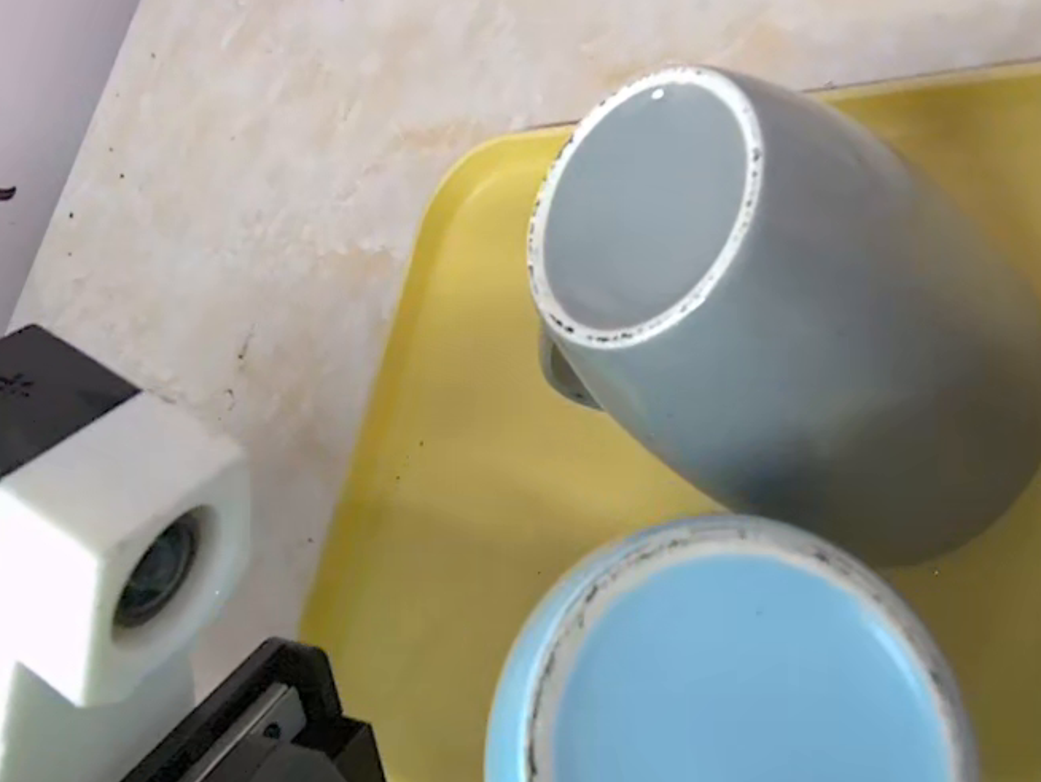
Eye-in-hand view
the grey mug located at x=782, y=312 estimated length ... 0.115 m.
farther object (the grey mug located at x=782, y=312 | the light blue mug located at x=729, y=723) ... The grey mug.
the grey mug located at x=782, y=312 span across ... 0.067 m.
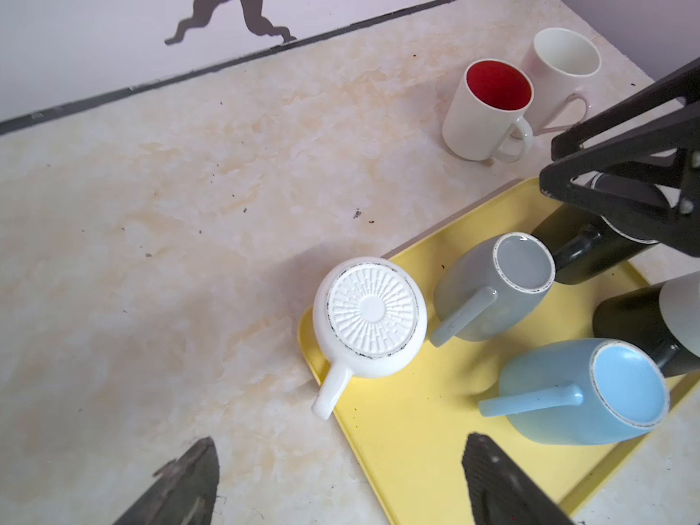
farther object (the yellow tray | the white mug located at x=473, y=123) ... The white mug.
the white mug located at x=473, y=123 span across ... 0.083 m.
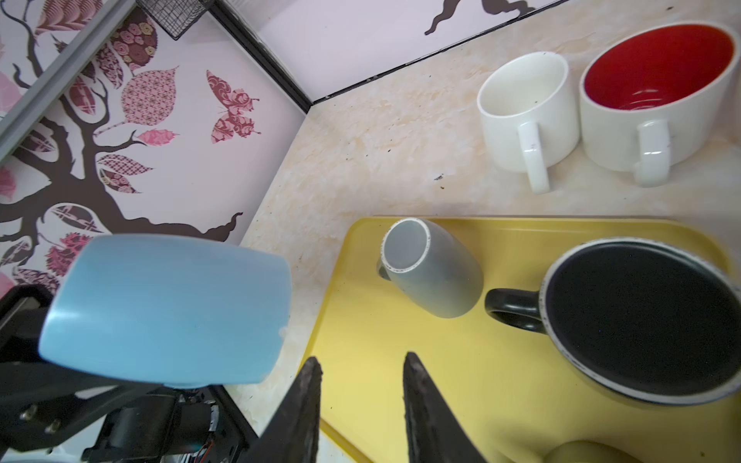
farther object (the black mug located at x=636, y=309 | the grey mug located at x=425, y=261) ... The grey mug.
